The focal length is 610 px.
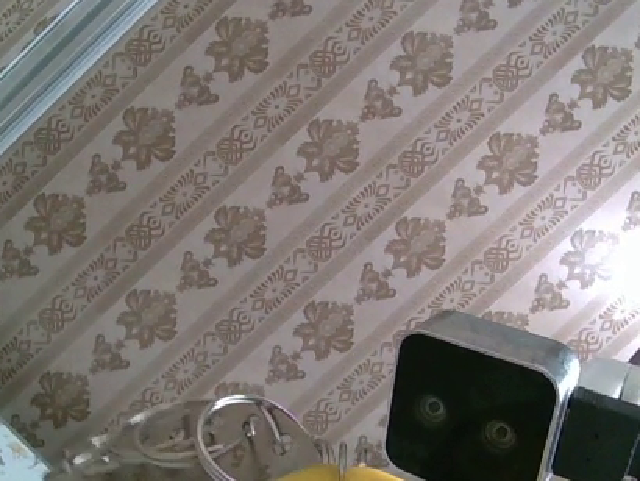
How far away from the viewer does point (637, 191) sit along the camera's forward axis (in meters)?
0.662

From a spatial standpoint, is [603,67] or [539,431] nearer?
[539,431]

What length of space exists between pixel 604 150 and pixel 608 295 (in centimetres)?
16.0

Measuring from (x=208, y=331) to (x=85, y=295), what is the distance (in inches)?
5.51

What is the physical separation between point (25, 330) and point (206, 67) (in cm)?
34.8

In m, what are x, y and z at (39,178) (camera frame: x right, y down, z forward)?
(-0.300, -0.065, 0.658)

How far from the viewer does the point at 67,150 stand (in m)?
0.656

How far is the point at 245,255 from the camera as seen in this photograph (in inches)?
26.15

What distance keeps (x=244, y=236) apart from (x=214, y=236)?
0.105 ft

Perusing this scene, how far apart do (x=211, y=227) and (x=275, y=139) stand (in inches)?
4.58

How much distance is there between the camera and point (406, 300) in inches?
26.29

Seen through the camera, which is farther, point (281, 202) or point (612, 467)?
point (281, 202)

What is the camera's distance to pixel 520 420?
0.485 feet

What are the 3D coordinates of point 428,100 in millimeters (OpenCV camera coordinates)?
(116, -148, 655)

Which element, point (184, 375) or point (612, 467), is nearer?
point (612, 467)

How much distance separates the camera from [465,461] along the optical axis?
0.513ft

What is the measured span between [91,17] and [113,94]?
0.076m

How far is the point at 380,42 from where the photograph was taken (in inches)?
25.62

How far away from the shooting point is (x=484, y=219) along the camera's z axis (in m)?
0.663

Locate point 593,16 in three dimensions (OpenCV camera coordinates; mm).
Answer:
(291, -238, 650)

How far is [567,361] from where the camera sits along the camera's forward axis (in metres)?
0.150
